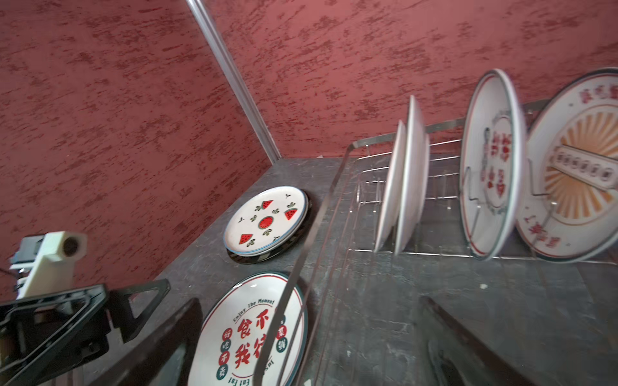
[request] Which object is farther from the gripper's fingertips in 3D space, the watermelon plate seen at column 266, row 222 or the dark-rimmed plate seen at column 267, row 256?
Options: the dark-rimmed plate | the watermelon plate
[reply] the watermelon plate
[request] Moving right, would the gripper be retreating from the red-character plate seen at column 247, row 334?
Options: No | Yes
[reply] Yes
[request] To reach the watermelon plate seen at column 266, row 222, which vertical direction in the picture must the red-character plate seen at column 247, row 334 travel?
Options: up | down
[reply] up
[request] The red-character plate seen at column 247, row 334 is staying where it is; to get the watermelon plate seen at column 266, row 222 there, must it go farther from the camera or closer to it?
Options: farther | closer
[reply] closer
